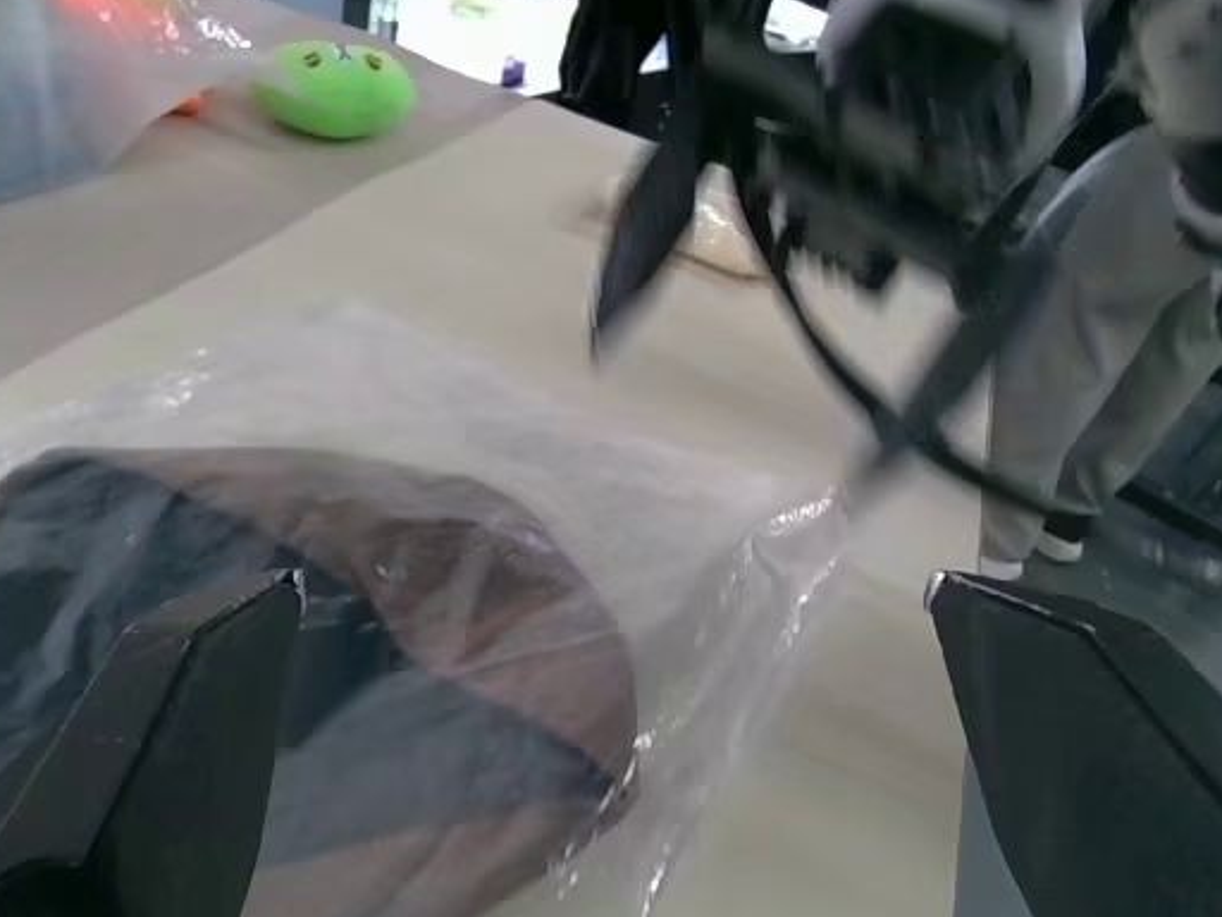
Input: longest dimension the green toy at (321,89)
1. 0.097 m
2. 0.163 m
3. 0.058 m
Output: 1
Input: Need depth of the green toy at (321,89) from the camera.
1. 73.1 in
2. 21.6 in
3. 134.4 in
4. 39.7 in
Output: 2
